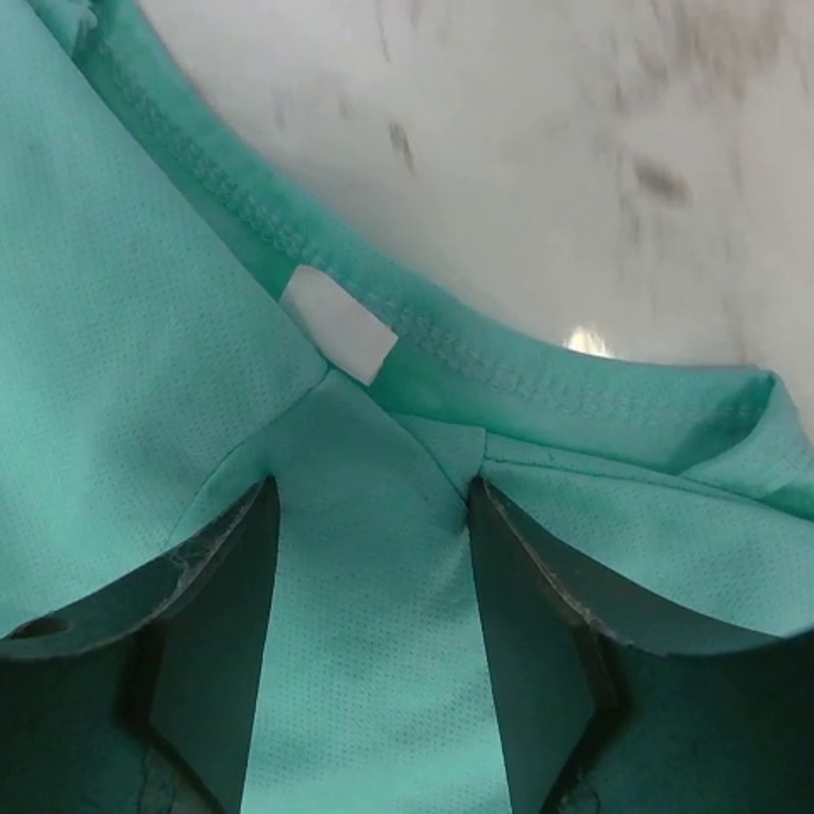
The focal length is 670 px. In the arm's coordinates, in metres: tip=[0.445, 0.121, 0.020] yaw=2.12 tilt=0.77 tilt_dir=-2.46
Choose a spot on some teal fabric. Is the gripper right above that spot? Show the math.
Teal fabric: at (75, 368)
Going straight down, the gripper lands at: (373, 498)
Error right in the picture ≈ -0.067 m
Error up in the picture ≈ 0.030 m
Picture right, in the arm's axes = (cos(yaw), sin(yaw)) = (cos(2.12), sin(2.12)) = (-0.522, 0.853)
Picture up, in the arm's axes = (-sin(yaw), cos(yaw)) = (-0.853, -0.522)
Move = error right · picture right + error up · picture up = -0.067 · (-0.522, 0.853) + 0.030 · (-0.853, -0.522) = (0.009, -0.073) m
Goal = tip + move = (0.445, 0.121) + (0.009, -0.073) = (0.454, 0.048) m
Length of the move = √(0.009² + (-0.073)²) = 0.074 m
Lined up (within 0.02 m)? 0.074 ≥ 0.02, so no
